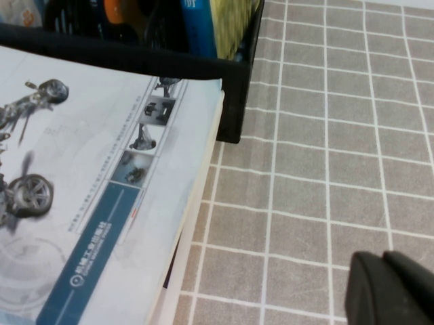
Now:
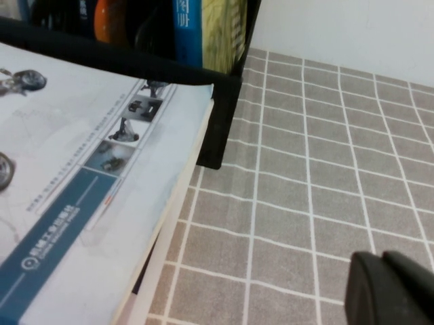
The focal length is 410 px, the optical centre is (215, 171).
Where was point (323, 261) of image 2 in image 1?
[336, 229]
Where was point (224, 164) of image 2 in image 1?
[243, 136]
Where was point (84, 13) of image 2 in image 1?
[94, 1]
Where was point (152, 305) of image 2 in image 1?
[184, 284]
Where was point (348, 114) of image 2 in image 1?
[372, 60]
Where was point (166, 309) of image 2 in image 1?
[196, 286]
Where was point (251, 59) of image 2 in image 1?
[270, 5]
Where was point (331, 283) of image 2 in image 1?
[343, 250]
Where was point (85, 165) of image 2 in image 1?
[111, 179]
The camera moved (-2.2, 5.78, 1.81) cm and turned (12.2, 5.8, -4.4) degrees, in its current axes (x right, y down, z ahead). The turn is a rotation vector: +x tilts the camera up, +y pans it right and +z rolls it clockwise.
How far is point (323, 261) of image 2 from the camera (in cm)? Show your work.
Match in image 1: (336, 229)
Lens distortion: small
Without the rotation = (336, 229) rotated by (-12.2, -5.8, 4.4) degrees = (289, 328)
Disparity in y = 328 − 261 = 67 px
Pixels from centre = 328 − 171 = 157 px
Depth = (focal length × move down − pixels from centre × move ahead) ÷ disparity = (410 × 5.78 − 157 × 1.81) ÷ 67 = (2369.8 − 284.17) ÷ 67 = 2085.63 ÷ 67 = 31.1 cm
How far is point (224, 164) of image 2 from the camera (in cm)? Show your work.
Match in image 1: (243, 136)
Lens distortion: small
Without the rotation = (243, 136) rotated by (-12.2, -5.8, 4.4) degrees = (201, 224)
Disparity in y = 224 − 164 = 60 px
Pixels from centre = 224 − 171 = 53 px
Depth = (focal length × move down − pixels from centre × move ahead) ÷ disparity = (410 × 5.78 − 53 × 1.81) ÷ 60 = (2369.8 − 95.93) ÷ 60 = 2273.87 ÷ 60 = 37.9 cm
